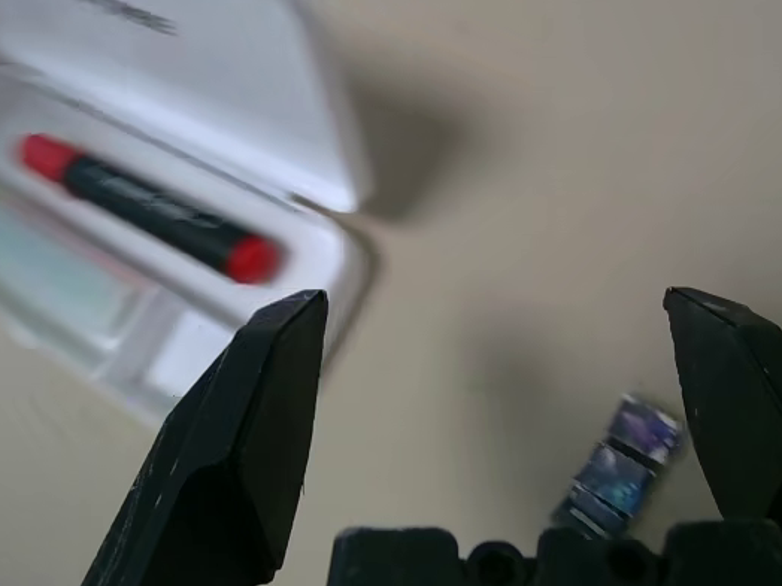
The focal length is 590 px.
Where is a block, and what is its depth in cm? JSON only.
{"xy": [618, 470], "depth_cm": 15.6}
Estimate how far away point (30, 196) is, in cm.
24.3
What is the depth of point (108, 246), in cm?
22.7
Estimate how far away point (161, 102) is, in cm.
22.1
